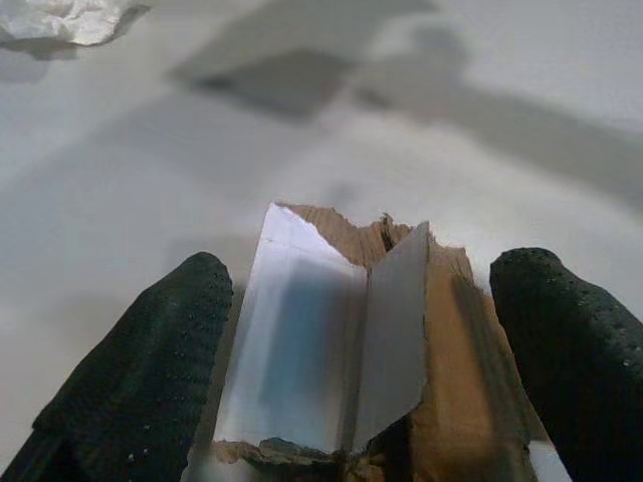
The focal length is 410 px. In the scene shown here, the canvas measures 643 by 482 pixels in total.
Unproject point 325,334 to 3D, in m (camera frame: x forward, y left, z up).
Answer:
(0.115, 0.000, -0.027)

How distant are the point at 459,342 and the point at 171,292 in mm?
70

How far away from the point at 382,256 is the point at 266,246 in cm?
3.9

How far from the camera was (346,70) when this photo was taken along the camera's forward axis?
0.689 feet

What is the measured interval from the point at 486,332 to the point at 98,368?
8.8 cm

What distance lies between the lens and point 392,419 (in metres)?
0.085

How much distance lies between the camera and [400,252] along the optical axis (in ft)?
0.370

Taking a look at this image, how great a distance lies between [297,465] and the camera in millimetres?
108

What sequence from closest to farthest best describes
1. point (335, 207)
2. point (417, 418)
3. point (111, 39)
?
point (417, 418)
point (335, 207)
point (111, 39)

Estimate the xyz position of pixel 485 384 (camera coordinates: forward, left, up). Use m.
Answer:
(0.095, -0.038, -0.034)

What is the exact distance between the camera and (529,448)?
0.321 feet

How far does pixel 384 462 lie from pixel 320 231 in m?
0.067

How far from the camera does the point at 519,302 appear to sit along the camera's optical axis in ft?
0.277

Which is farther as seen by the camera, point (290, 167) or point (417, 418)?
point (290, 167)

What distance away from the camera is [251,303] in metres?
0.114

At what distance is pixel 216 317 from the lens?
0.292 feet

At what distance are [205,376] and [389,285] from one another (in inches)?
2.05

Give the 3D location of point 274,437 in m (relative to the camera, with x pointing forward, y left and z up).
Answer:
(0.093, 0.011, -0.046)

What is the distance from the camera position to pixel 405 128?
7.36 inches

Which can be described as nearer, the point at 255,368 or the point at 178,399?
the point at 178,399

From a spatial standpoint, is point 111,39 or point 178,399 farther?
point 111,39

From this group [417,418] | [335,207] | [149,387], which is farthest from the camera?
[335,207]

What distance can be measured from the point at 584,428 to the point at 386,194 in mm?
112
